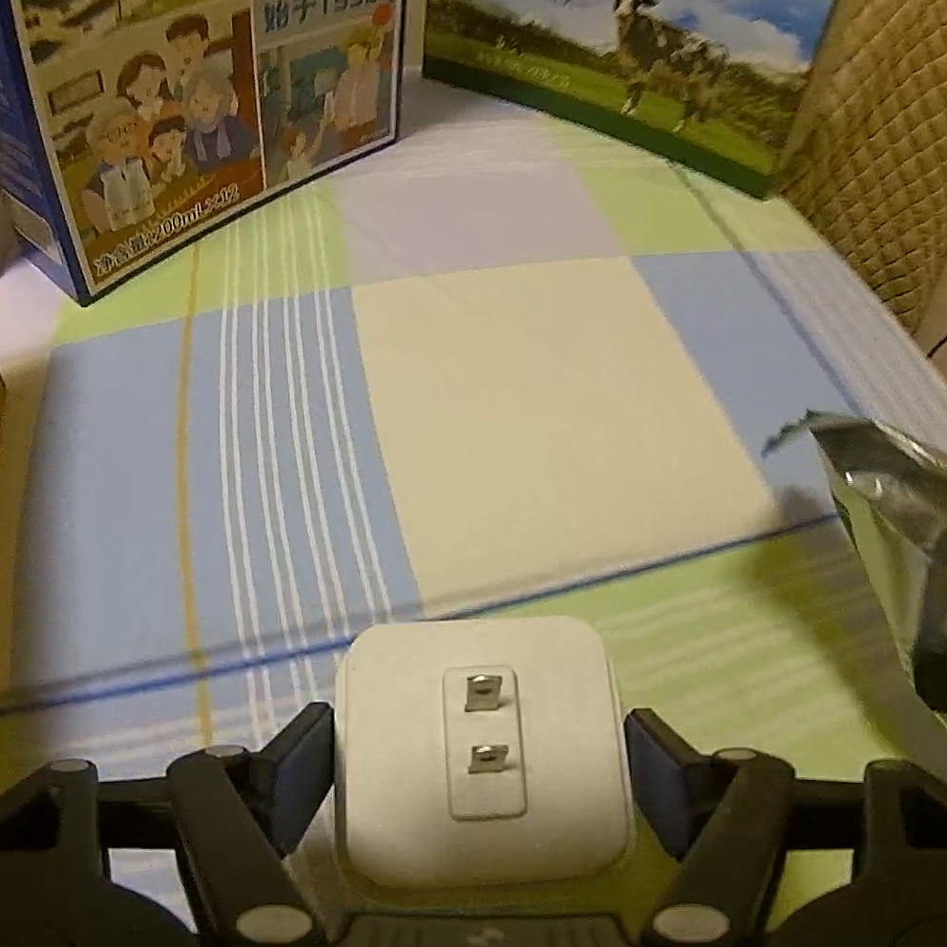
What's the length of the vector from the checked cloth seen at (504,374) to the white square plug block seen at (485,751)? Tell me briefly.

The distance is about 19.6 cm.

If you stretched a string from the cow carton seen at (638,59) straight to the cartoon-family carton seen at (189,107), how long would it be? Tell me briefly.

27.8 cm or so.

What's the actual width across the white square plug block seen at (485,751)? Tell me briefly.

My estimate is 5.4 cm.

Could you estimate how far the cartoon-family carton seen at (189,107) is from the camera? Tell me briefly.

That's 26.5 cm.

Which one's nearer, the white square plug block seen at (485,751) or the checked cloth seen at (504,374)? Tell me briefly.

The white square plug block sits closer.

